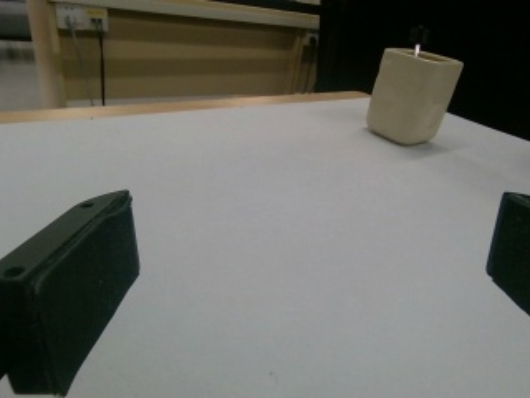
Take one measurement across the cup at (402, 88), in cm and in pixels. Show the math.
Physical size ≈ 9.9 cm
Edges: (376, 79), (448, 105)
Apparent size = √((448 − 376)² + (105 − 79)²) = 77 px
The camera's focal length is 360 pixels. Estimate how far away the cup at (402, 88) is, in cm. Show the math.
Distance from the camera = focal length × physical size / apparent size = 360 × 9.9 / 77 = 46.3 cm
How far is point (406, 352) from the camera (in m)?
0.191
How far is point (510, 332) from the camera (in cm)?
21.4
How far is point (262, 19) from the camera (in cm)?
161.8
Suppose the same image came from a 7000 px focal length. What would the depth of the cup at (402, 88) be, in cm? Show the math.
Distance from the camera = focal length × physical size / apparent size = 7000 × 9.9 / 77 = 900.0 cm
